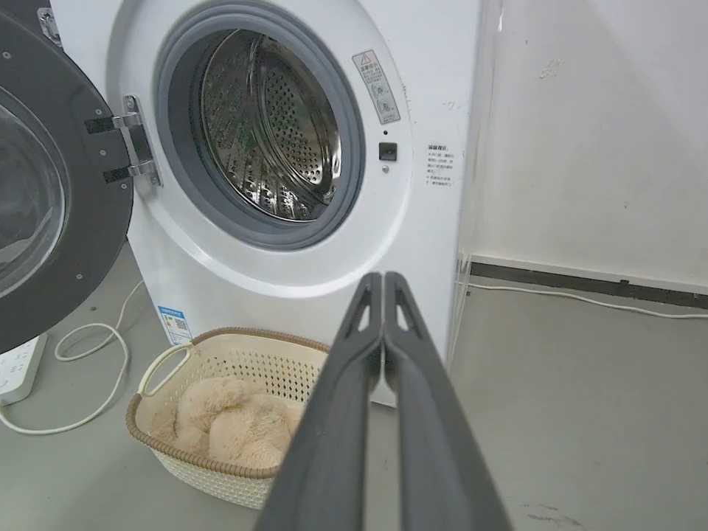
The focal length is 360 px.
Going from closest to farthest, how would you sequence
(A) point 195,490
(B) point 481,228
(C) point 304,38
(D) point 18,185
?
(C) point 304,38 → (D) point 18,185 → (A) point 195,490 → (B) point 481,228

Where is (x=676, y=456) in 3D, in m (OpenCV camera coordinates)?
(0.538, 0.320, 0.559)

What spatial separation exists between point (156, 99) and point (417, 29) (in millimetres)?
403

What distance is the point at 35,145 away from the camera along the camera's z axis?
0.473 metres

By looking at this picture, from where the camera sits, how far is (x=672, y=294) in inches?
34.31

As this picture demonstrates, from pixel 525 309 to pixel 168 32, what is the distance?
925mm

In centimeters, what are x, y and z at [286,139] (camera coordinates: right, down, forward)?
(-15.3, -28.8, 82.8)

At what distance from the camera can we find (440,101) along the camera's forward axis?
37.7cm

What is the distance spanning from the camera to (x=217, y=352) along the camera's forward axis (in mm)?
684

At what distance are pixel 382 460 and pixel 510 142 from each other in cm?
74.7

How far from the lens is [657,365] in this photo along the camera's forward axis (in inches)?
28.58

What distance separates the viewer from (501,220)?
0.955m

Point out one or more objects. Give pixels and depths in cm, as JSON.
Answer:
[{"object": "white washing machine", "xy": [272, 272], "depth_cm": 62.0}, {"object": "power strip", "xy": [10, 372], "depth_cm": 80.1}, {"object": "cream basket", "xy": [228, 413], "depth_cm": 56.4}]

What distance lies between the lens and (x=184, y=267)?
67.8 cm

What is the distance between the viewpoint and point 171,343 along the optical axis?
83.4 centimetres

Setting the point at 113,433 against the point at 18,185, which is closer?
the point at 18,185

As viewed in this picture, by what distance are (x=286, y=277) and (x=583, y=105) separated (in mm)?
736

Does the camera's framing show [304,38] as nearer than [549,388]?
Yes
